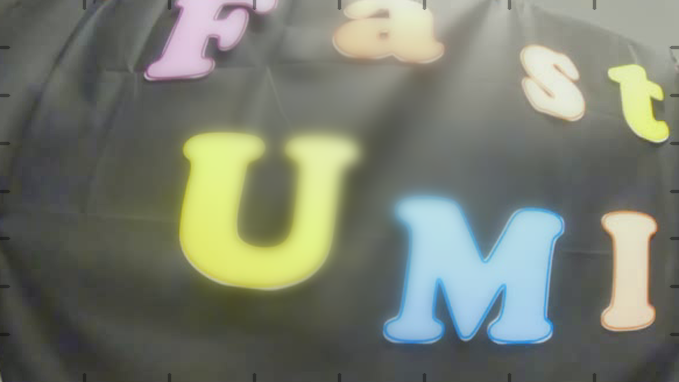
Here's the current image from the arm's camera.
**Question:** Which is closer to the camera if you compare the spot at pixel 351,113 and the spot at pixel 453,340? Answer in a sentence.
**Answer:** That's the spot at pixel 453,340.

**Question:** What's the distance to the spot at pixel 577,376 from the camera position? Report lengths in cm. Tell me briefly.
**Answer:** Looks like 63.4 centimetres.

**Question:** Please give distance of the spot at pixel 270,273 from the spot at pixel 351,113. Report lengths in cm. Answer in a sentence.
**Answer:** They're about 40.4 centimetres apart.

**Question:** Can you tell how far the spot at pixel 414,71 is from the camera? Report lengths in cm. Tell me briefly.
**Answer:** Maybe 79.2 centimetres.

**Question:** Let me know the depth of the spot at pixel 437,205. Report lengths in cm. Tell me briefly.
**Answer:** 72.0 centimetres.

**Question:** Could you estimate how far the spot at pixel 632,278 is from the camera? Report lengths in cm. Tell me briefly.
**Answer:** 68.1 centimetres.

